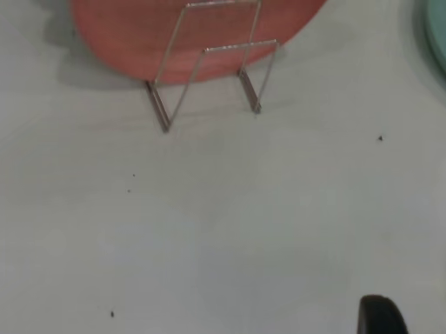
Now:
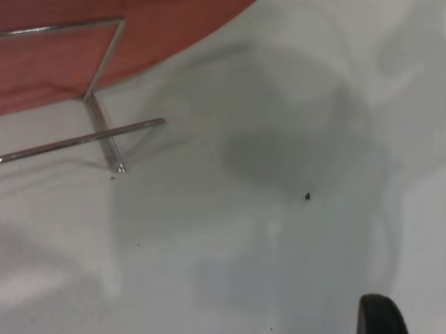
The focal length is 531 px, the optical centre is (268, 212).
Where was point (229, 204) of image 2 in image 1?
[325, 138]
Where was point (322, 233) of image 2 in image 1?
[392, 162]
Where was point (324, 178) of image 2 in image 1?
[393, 128]
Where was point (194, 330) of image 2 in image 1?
[304, 209]
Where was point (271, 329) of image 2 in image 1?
[357, 217]
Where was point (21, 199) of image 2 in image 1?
[207, 124]
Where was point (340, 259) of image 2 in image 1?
[407, 180]
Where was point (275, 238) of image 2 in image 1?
[357, 161]
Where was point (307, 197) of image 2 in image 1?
[380, 139]
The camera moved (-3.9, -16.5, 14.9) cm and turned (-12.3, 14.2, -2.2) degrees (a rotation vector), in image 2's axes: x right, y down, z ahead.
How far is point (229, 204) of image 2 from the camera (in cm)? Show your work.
In image 1: (325, 138)
Lens distortion: small
Without the rotation = (325, 138) rotated by (12.3, -14.2, 2.2) degrees = (197, 15)
Disparity in y = 15 - 204 = -189 px
Pixels from centre = 15 - 212 = -197 px
Depth = (focal length * move down - pixels from centre * move ahead) / disparity = (531 * (-16.5) - (-197) * 14.9) / (-189) = (-8761.5 - (-2935.3)) / (-189) = -5826.2 / (-189) = 30.8 cm
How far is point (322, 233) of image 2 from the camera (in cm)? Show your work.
In image 1: (392, 162)
Lens distortion: small
Without the rotation = (392, 162) rotated by (12.3, -14.2, 2.2) degrees = (264, 48)
Disparity in y = 48 - 233 = -185 px
Pixels from centre = 48 - 212 = -164 px
Depth = (focal length * move down - pixels from centre * move ahead) / disparity = (531 * (-16.5) - (-164) * 14.9) / (-185) = (-8761.5 - (-2443.6)) / (-185) = -6317.9 / (-185) = 34.2 cm
